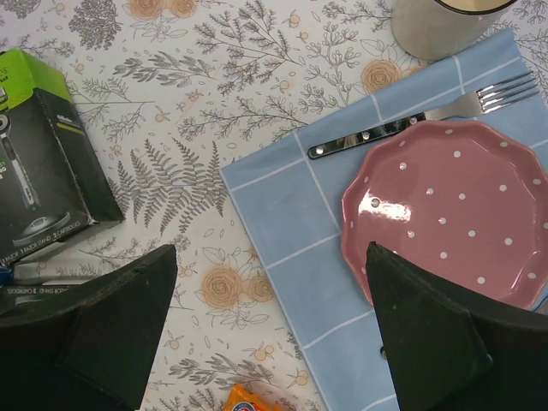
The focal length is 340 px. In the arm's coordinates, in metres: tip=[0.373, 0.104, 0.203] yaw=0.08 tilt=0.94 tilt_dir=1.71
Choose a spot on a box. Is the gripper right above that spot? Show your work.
Box: pixel (57, 200)
Spot straight below the gripper: (289, 240)
Error right in the image ≈ -0.208 m
Error up in the image ≈ 0.037 m
Image right, in the arm's axes = (cos(yaw), sin(yaw)) = (cos(0.08), sin(0.08)) = (0.997, 0.080)
Image up, in the arm's axes = (-sin(yaw), cos(yaw)) = (-0.080, 0.997)
Move = error right * image right + error up * image up = -0.208 * (0.997, 0.080) + 0.037 * (-0.080, 0.997) = (-0.210, 0.020) m
Goal = tip + move = (0.373, 0.104) + (-0.210, 0.020) = (0.163, 0.124) m
Distance to move = sqrt((-0.210)^2 + 0.020^2) = 0.211 m
Lined up (within 0.02 m)? 0.211 >= 0.02, so no
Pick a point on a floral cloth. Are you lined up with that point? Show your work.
Floral cloth: pixel (183, 86)
Spot straight below the gripper: (289, 240)
Error right in the image ≈ -0.111 m
Error up in the image ≈ 0.160 m
Image right, in the arm's axes = (cos(yaw), sin(yaw)) = (cos(0.08), sin(0.08)) = (0.997, 0.080)
Image up, in the arm's axes = (-sin(yaw), cos(yaw)) = (-0.080, 0.997)
Move = error right * image right + error up * image up = -0.111 * (0.997, 0.080) + 0.160 * (-0.080, 0.997) = (-0.123, 0.151) m
Goal = tip + move = (0.373, 0.104) + (-0.123, 0.151) = (0.250, 0.255) m
Distance to move = sqrt((-0.123)^2 + 0.151^2) = 0.195 m
Lined up (within 0.02 m)? 0.195 >= 0.02, so no
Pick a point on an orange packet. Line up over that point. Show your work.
Orange packet: pixel (242, 396)
Spot straight below the gripper: (289, 240)
Error right in the image ≈ -0.045 m
Error up in the image ≈ -0.148 m
Image right, in the arm's axes = (cos(yaw), sin(yaw)) = (cos(0.08), sin(0.08)) = (0.997, 0.080)
Image up, in the arm's axes = (-sin(yaw), cos(yaw)) = (-0.080, 0.997)
Move = error right * image right + error up * image up = -0.045 * (0.997, 0.080) + (-0.148) * (-0.080, 0.997) = (-0.033, -0.151) m
Goal = tip + move = (0.373, 0.104) + (-0.033, -0.151) = (0.340, -0.047) m
Distance to move = sqrt((-0.033)^2 + (-0.151)^2) = 0.155 m
Already lined up (within 0.02 m)? 0.155 >= 0.02, so no
